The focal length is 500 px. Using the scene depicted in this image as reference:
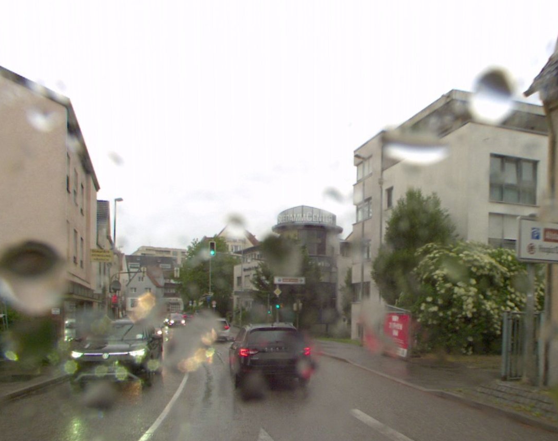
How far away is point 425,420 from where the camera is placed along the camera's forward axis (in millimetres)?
7037

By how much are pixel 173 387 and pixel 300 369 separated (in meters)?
3.35

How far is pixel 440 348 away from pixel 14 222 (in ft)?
56.2

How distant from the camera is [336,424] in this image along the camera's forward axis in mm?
6992

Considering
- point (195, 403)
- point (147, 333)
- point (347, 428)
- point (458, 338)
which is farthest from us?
point (458, 338)

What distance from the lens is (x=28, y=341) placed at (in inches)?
661

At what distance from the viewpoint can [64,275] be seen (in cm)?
1919

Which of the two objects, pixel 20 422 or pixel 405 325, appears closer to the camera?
pixel 20 422

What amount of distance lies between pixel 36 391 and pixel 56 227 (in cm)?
879

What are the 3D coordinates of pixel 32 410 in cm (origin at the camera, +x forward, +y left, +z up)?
(935, 459, -352)

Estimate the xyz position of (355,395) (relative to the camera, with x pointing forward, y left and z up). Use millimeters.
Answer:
(9807, -1600, -3541)

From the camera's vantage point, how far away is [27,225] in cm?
1973

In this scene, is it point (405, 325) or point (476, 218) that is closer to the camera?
point (405, 325)

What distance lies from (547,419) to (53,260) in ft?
58.2

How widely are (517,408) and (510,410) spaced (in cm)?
16

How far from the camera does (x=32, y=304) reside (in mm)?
19252

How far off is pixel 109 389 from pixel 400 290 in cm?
1477

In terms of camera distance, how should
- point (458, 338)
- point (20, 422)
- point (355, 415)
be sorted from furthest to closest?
point (458, 338) > point (20, 422) > point (355, 415)

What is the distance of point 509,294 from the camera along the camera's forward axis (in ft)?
65.6

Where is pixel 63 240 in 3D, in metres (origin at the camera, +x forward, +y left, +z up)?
(19.45, 7.79, -0.87)

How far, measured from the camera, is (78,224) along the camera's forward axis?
84.7 ft

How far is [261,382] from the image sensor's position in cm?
1022
